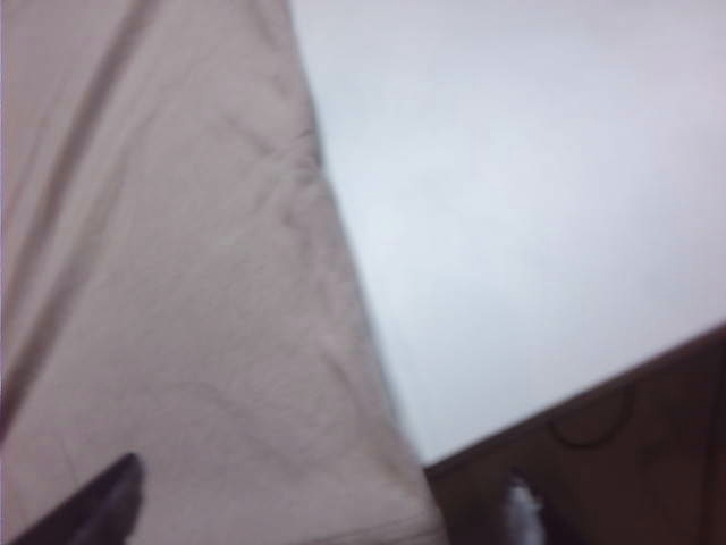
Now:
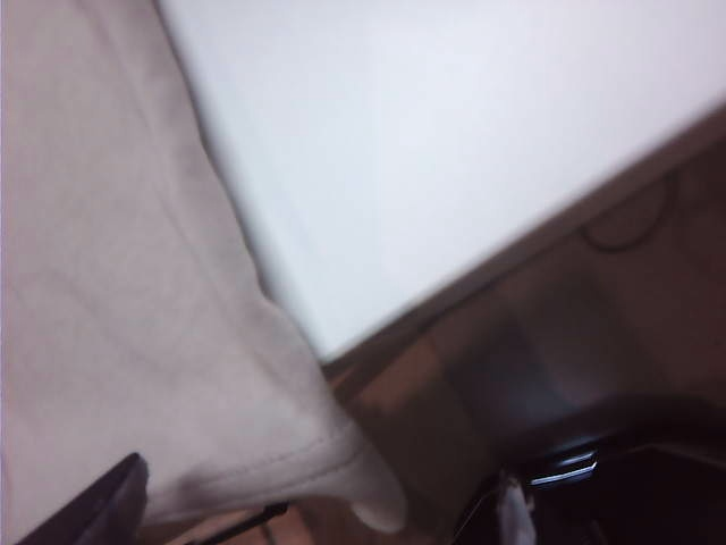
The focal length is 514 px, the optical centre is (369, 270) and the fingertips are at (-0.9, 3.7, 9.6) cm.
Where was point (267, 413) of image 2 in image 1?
[380, 497]
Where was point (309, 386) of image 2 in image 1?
[418, 479]
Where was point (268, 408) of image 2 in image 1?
[382, 493]
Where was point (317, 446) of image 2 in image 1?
[419, 517]
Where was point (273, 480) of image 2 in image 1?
[388, 537]
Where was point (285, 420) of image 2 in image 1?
[395, 501]
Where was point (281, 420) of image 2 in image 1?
[392, 501]
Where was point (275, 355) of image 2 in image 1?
[397, 457]
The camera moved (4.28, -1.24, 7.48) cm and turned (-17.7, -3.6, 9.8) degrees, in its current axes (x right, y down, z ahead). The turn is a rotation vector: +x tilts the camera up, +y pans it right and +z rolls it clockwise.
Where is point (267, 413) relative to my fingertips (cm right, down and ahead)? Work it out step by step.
Same point in image 1: (380, 497)
Lens distortion: small
Corrected for the turn = (380, 497) rotated by (17.7, 3.6, -9.8) degrees = (433, 319)
Shift in x = 433 - 267 = 166 px
Pixels from centre = 433 - 369 = 64 px
Depth = (focal length * move right - pixels from centre * move ahead) / shift = (514 * 4.28 - 64 * 7.48) / 166 = (2199.92 - 478.72) / 166 = 1721.2 / 166 = 10.4 cm
Right of the camera = (x - centre x) * depth / focal length = (267 - 369) * 10.4 / 514 = -2.1 cm
Down from the camera = (y - centre y) * depth / focal length = (413 - 270) * 10.4 / 514 = 2.9 cm
From the fingertips = (right, down, depth) - fingertips = (-2.1, 2.9, 10.4) - (-0.9, 3.7, 9.6) = (-1.2, -0.8, 0.8) cm
Between the fingers? maybe
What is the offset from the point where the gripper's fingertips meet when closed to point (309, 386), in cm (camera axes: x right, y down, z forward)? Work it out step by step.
Same point in image 1: (418, 479)
Lens distortion: small
Corrected for the turn = (418, 479) rotated by (17.7, 3.6, -9.8) degrees = (466, 298)
Shift in x = 466 - 309 = 157 px
Pixels from centre = 466 - 369 = 97 px
Depth = (focal length * move right - pixels from centre * move ahead) / shift = (514 * 4.28 - 97 * 7.48) / 157 = (2199.92 - 725.56) / 157 = 1474.36 / 157 = 9.4 cm
Right of the camera = (x - centre x) * depth / focal length = (309 - 369) * 9.4 / 514 = -1.1 cm
Down from the camera = (y - centre y) * depth / focal length = (386 - 270) * 9.4 / 514 = 2.1 cm
From the fingertips = (right, down, depth) - fingertips = (-1.1, 2.1, 9.4) - (-0.9, 3.7, 9.6) = (-0.2, -1.6, -0.2) cm
Between the fingers? maybe
